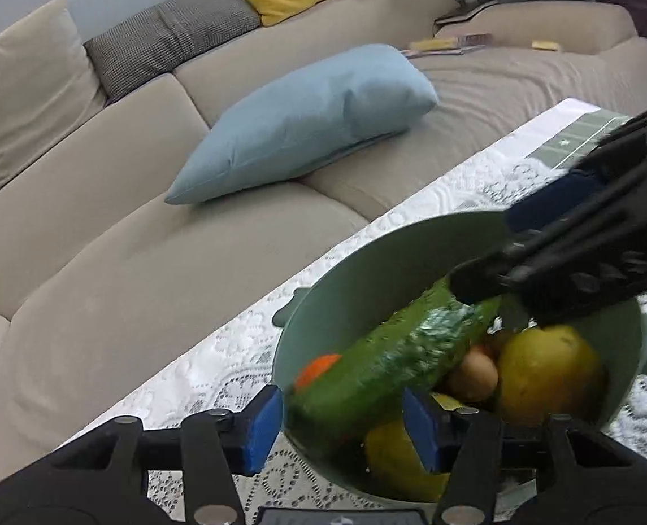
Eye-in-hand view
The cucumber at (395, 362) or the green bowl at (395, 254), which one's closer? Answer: the cucumber
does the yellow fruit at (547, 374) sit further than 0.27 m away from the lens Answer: no
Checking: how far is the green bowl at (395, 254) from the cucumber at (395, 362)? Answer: about 0.116 m
